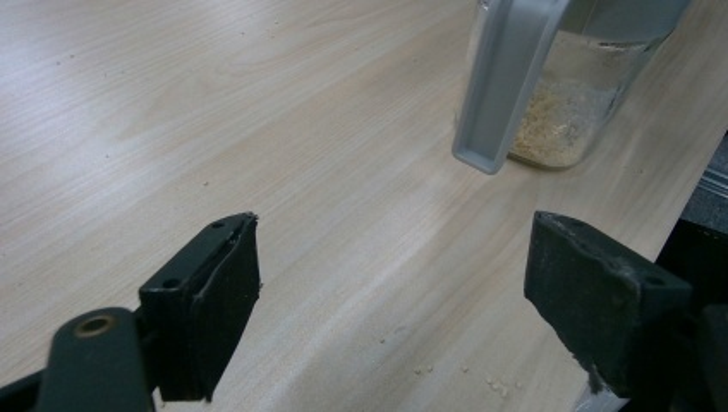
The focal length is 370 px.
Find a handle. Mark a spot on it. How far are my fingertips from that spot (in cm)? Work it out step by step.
Where the fingertips would meet: pixel (395, 230), depth: about 11.4 cm
Handle: pixel (517, 30), depth: about 12.3 cm
Forward = object depth - fingertip depth = 12.3 - 11.4 = 0.9 cm
Right of the fingertips: about 4.1 cm
Down from the fingertips: about -6.6 cm
Straight-line distance = sqrt(forward^2 + right^2 + down^2) = sqrt(0.9^2 + 4.1^2 + (-6.6)^2) = 7.8 cm
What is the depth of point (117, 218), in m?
0.173
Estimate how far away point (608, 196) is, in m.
0.177
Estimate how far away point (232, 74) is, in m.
0.245
